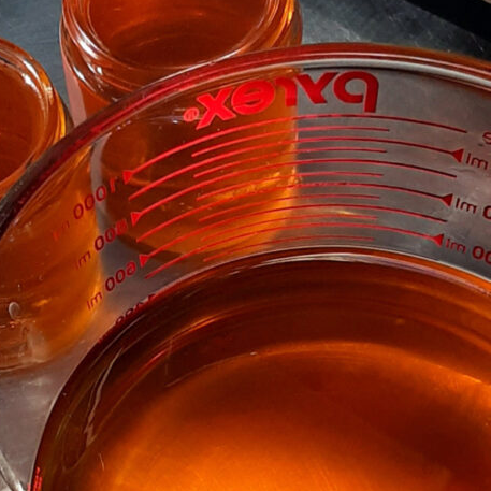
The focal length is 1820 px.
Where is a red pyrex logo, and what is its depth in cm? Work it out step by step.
Position in the image: (290, 91)
Edge pixels: (185, 111), (378, 83)
Size in the image = √((378 - 185)² + (111 - 83)²) = 195 px
Physical size ≈ 4.8 cm
Distance = focal length × physical size / size in the image = 1820 × 4.8 / 195 = 44.8 cm
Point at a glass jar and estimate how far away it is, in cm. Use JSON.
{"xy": [170, 4], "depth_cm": 52.9}
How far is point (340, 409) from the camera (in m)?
0.46
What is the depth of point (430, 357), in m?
0.47
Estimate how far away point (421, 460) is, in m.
0.45
